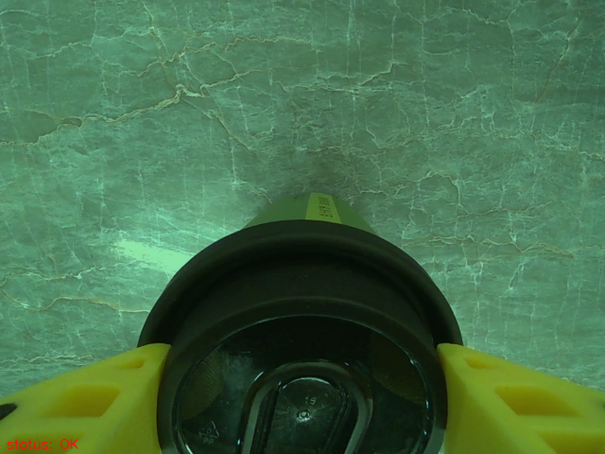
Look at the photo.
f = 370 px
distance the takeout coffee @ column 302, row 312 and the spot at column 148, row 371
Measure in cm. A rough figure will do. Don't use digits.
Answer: Four centimetres
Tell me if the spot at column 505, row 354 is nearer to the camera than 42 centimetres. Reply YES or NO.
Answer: YES
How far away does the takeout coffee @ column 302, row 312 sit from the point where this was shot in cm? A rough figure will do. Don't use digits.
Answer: Eight centimetres
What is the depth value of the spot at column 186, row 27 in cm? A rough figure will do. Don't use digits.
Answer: Eighteen centimetres
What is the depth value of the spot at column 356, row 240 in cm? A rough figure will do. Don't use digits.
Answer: Nine centimetres
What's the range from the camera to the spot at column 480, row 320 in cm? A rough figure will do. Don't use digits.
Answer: Twenty-two centimetres
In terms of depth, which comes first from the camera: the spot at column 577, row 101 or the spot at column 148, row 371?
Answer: The spot at column 148, row 371
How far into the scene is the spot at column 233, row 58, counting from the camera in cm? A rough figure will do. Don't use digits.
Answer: Eighteen centimetres
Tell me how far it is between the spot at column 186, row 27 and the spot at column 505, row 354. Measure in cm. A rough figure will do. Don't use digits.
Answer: Twenty-six centimetres
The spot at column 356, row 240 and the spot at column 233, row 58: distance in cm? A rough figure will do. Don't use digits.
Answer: Thirteen centimetres
